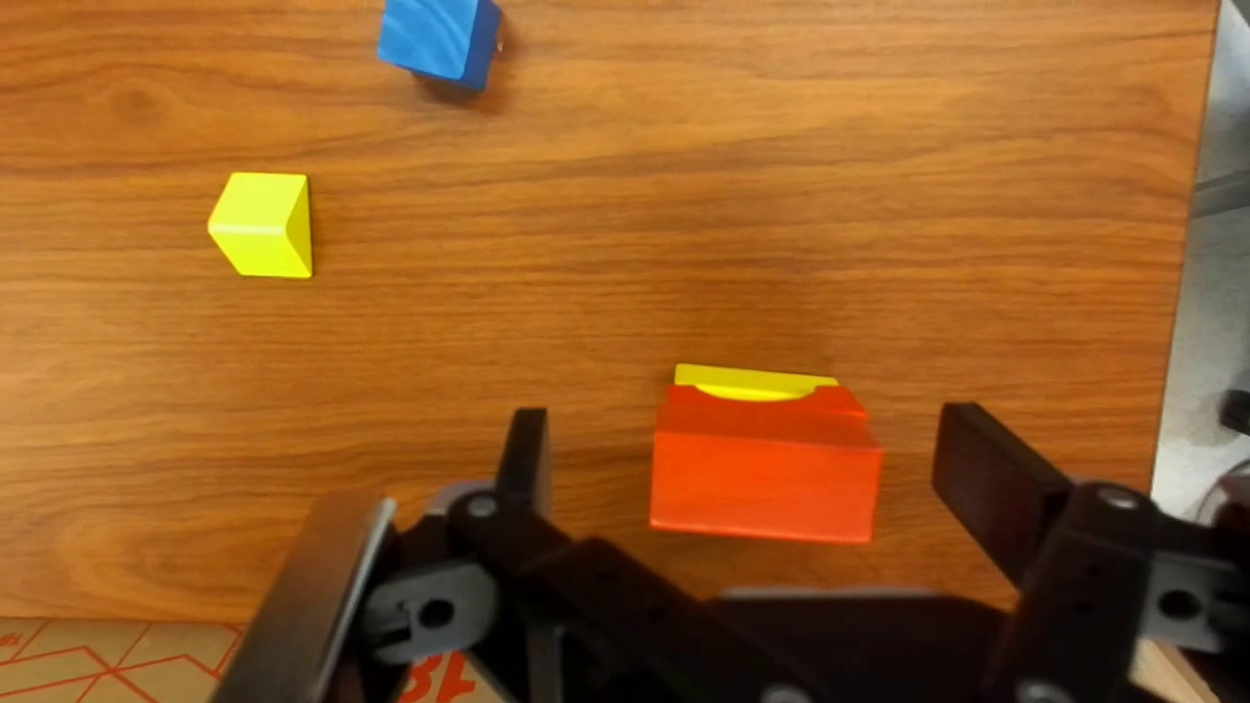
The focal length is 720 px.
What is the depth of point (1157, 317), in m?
0.27
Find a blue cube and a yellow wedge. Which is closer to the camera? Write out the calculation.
Blue cube: pixel (439, 38), depth: about 23.6 cm
Yellow wedge: pixel (260, 226), depth: about 26.2 cm
Depths: 23.6 < 26.2
Closer to the camera: blue cube
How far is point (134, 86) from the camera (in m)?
0.28
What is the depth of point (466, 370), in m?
0.29
